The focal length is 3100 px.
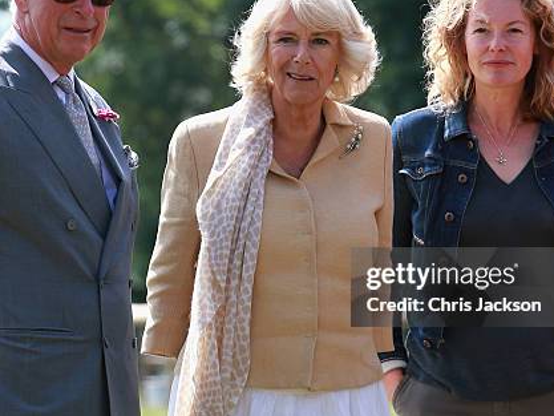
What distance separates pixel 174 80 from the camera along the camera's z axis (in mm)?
59611

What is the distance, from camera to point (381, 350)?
32.1 feet

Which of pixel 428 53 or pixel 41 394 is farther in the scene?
pixel 428 53

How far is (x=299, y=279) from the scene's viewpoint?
9158mm

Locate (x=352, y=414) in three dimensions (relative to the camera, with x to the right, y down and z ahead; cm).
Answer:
(22, 61, 922)

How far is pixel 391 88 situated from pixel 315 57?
127ft

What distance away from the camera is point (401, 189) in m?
10.3

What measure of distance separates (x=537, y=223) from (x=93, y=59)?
48737 millimetres

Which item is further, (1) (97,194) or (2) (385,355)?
(2) (385,355)

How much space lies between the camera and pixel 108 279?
867 centimetres

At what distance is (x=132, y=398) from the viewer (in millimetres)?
8808

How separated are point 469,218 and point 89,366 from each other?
5.79ft

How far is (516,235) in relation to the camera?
9.70 metres

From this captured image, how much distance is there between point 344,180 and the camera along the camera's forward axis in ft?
31.2

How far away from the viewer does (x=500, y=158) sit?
10015mm

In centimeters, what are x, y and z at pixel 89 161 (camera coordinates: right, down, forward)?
(-53, -13, 873)

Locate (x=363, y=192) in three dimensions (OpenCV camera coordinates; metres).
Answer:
(0.26, -0.05, 9.52)

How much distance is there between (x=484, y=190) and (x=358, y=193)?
0.56 metres

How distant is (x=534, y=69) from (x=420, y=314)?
91 centimetres

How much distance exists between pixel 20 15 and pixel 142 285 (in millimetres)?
31707
